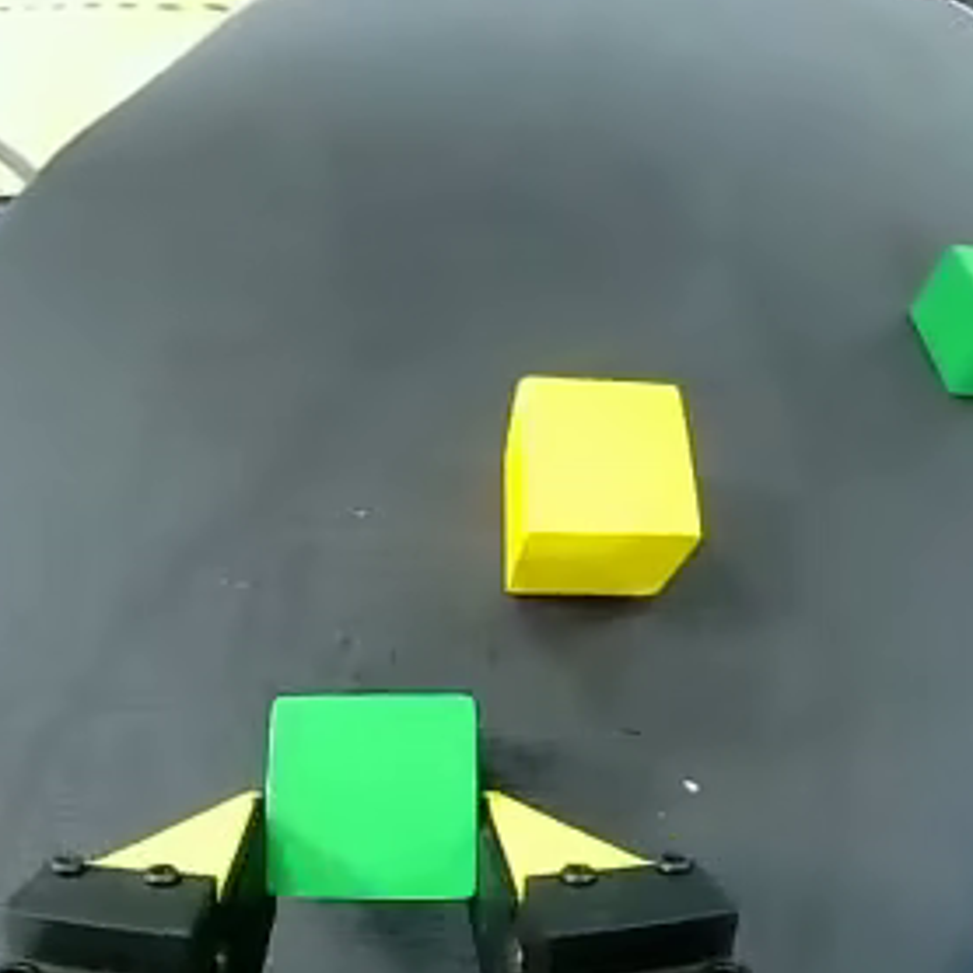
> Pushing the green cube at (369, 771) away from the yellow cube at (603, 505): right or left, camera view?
left
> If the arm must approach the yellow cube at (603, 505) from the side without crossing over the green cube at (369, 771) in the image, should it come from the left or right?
right
